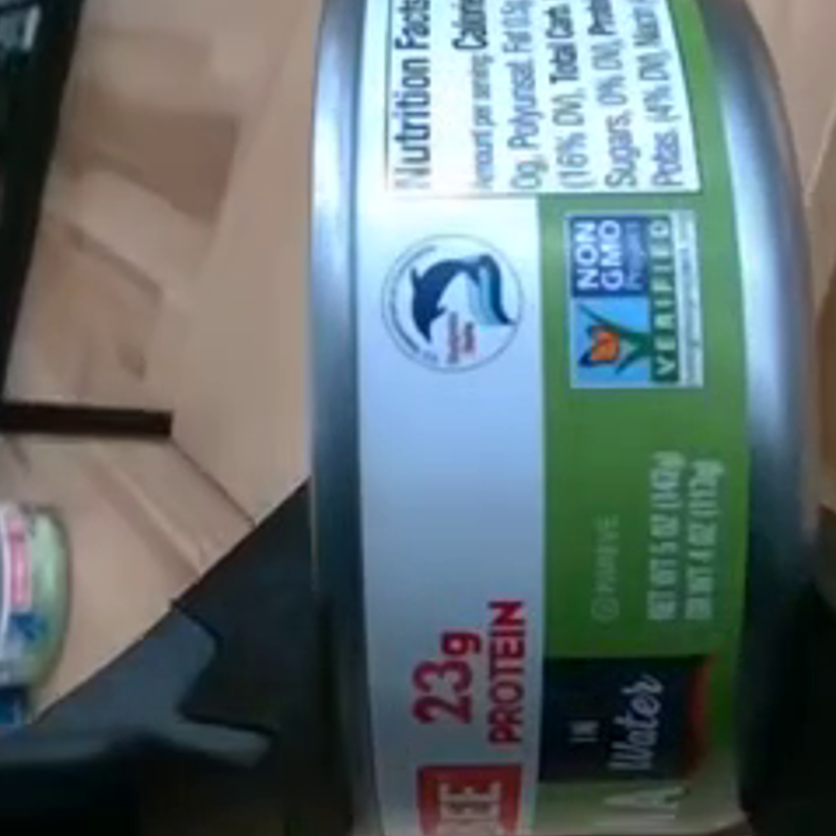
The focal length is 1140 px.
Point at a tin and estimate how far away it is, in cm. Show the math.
Location: (568, 512)
Edges: (313, 391), (809, 391)
Apparent size = 809 - 313 = 496 px
True size ≈ 3.4 cm
Depth = focal length * true size / apparent size = 1140 * 3.4 / 496 = 7.8 cm
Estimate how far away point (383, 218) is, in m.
0.079
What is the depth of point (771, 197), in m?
0.081
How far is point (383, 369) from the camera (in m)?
0.077
